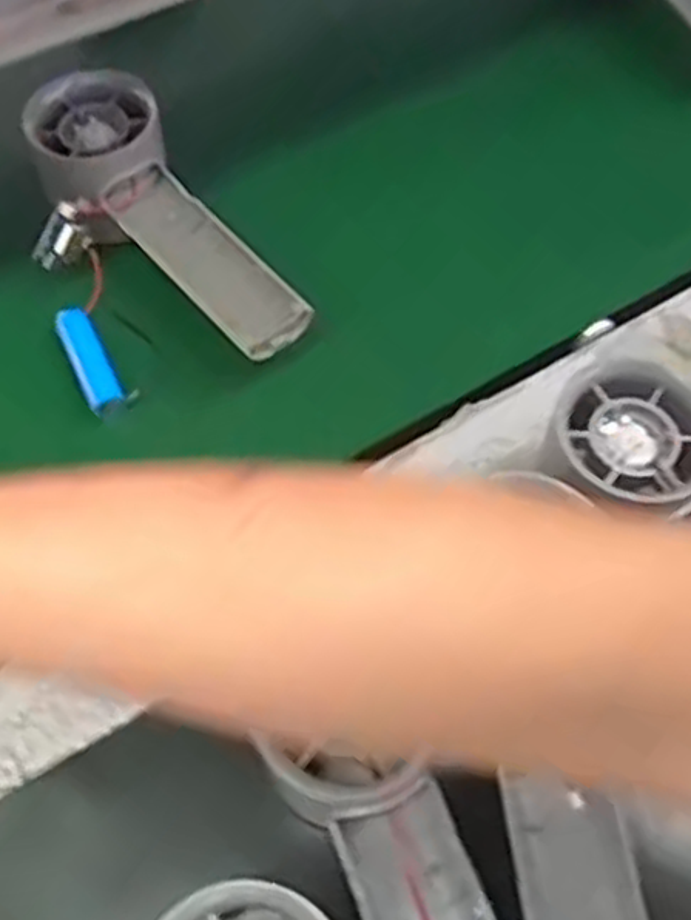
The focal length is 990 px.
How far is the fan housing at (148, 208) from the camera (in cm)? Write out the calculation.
Endpoints: (47, 83), (254, 362)
True size: about 15.1 cm
Size in pixels = sqrt((254 - 47)^2 + (362 - 83)^2) = 347 px
Depth = focal length * true size / size in pixels = 990 * 15.1 / 347 = 43.1 cm
